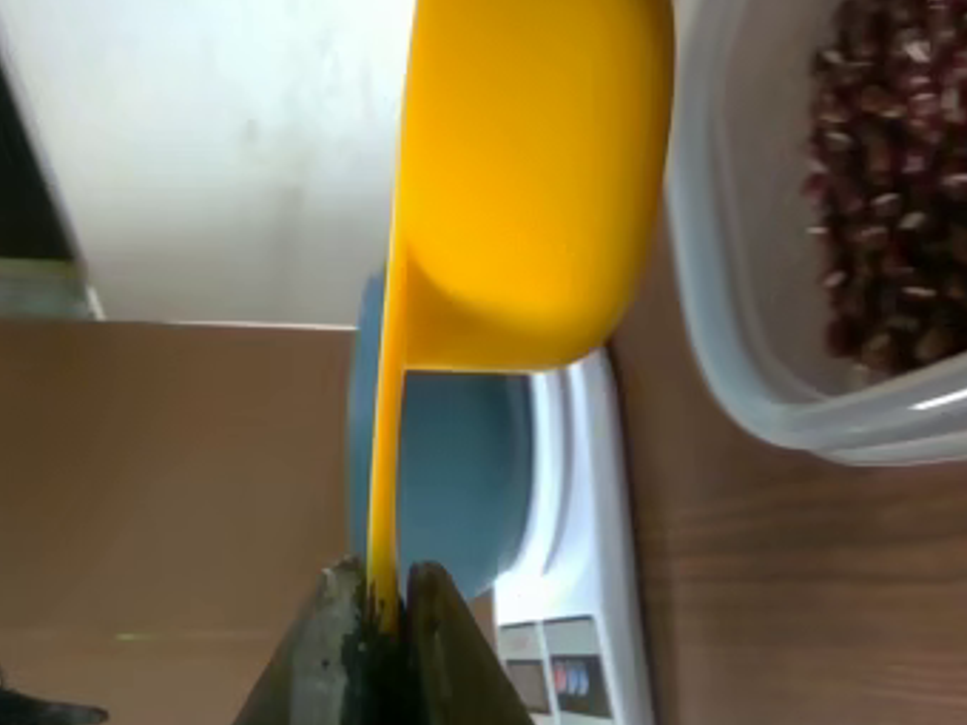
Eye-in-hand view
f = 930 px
(1) how far do I still have to push forward to be even with the yellow scoop
Solution: The yellow scoop is 3.1 centimetres ahead.
(2) How far from the tips of my gripper is the scale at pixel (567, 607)?
Solution: roughly 33.1 centimetres
(3) In the camera on the hand, the yellow scoop is how much up or down from the gripper center line?
Solution: About 4.4 centimetres up.
(4) Which way is the yellow scoop from the gripper, left or right?
Solution: Right.
